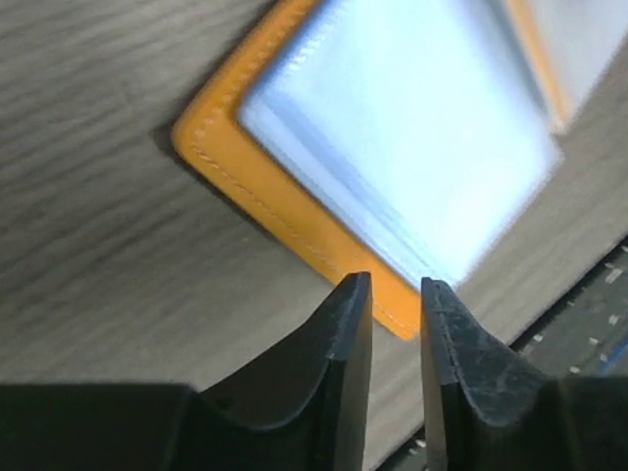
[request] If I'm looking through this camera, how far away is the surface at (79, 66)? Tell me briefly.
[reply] Measured from the camera, the surface at (79, 66) is 4.6 in away.
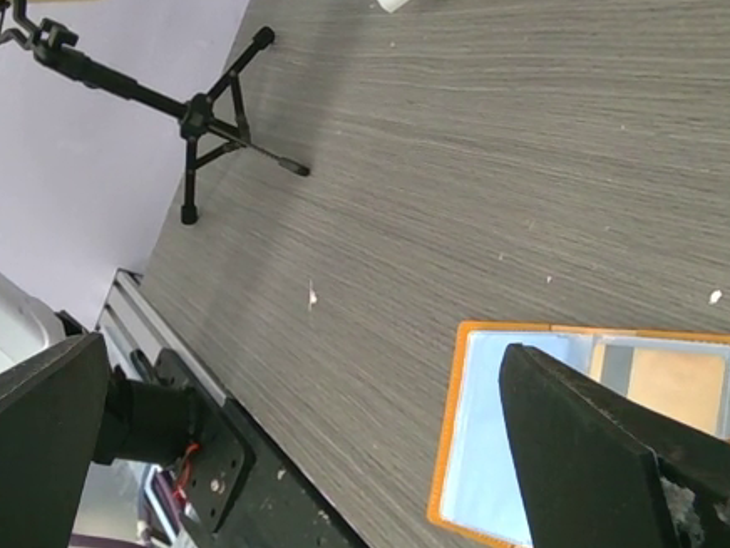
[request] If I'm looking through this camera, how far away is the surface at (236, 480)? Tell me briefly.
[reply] Measured from the camera, the surface at (236, 480) is 19.9 in away.
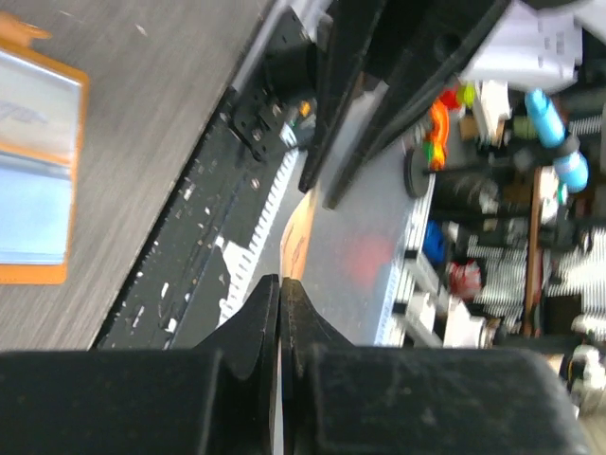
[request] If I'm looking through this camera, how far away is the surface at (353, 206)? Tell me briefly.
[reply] Measured from the camera, the surface at (353, 206) is 25.7 in away.
